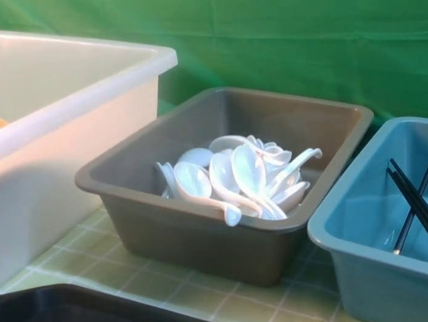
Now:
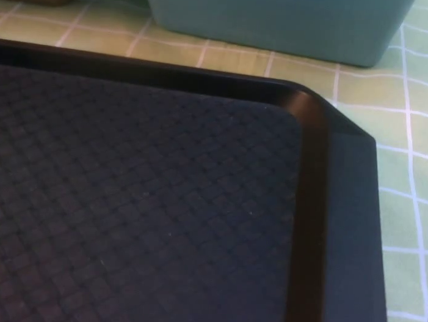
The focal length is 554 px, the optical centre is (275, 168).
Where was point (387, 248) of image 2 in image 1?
out of view
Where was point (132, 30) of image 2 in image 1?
[324, 316]
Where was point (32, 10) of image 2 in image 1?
[247, 291]
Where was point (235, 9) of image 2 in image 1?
[414, 313]
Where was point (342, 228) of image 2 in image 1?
out of view
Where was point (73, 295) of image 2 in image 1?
out of view
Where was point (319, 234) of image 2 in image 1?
out of view
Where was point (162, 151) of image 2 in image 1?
out of view
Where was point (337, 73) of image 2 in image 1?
out of view
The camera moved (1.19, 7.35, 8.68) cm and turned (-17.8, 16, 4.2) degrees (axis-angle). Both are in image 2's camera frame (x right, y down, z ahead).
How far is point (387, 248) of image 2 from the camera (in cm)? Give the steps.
Match in image 1: out of view, so can't triangulate
Depth ≈ 27.1 cm
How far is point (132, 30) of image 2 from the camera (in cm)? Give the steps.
Match in image 1: (324, 316)
Lens distortion: small
Corrected for the turn = (324, 316) rotated by (17.8, -16, -4.2) degrees = (172, 142)
Parallax in y = 142 - 30 = 112 px
Pixels from centre = 142 - 168 = -26 px
Depth = (focal length × move down - pixels from centre × move ahead) / parallax = (554 × 7.35 - (-26) × 8.68) / 112 = (4071.9 - (-225.68)) / 112 = 4297.58 / 112 = 38.4 cm
